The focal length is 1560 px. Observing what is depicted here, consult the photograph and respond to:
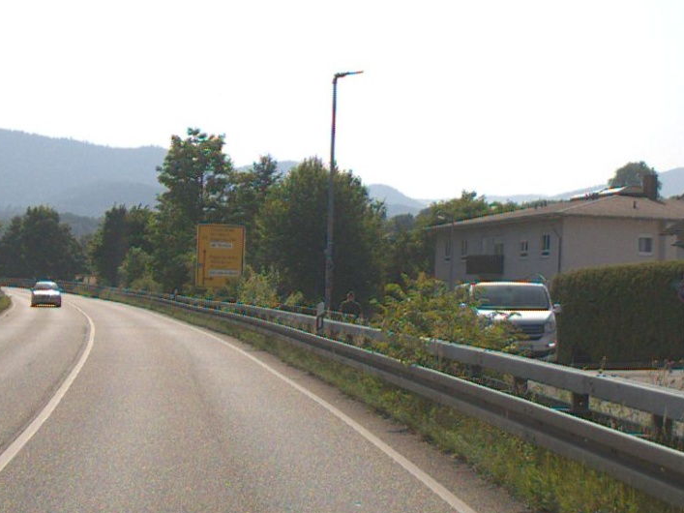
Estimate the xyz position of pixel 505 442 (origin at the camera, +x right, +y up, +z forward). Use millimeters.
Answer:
(1296, -1418, 12538)

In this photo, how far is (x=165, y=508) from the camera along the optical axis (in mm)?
10472

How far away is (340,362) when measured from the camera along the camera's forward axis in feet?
80.5

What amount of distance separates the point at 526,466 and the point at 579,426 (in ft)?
3.05

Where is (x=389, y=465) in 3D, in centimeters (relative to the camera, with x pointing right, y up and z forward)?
(39, -169, 1327)

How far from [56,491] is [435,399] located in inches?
239

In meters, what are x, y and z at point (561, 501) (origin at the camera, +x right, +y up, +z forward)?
(1.44, -1.54, 10.40)

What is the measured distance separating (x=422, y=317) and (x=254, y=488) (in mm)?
8718

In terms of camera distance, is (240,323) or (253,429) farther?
(240,323)

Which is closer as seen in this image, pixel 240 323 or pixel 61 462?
pixel 61 462

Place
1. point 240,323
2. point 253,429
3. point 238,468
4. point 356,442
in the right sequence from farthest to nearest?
point 240,323 > point 253,429 > point 356,442 > point 238,468

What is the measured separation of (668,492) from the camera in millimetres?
8944

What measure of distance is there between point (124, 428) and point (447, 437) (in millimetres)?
3532

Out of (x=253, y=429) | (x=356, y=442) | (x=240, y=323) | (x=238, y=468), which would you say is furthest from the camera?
(x=240, y=323)

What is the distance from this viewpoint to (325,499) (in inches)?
437

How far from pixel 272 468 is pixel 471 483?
1701 millimetres

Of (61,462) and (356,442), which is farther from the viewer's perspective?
(356,442)

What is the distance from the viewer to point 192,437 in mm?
15394

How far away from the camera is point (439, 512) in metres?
10.7

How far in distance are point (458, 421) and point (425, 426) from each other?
0.55 metres

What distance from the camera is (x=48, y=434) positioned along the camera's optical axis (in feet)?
51.4

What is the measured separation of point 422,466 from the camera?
13307 mm

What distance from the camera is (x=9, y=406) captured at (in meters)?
19.1
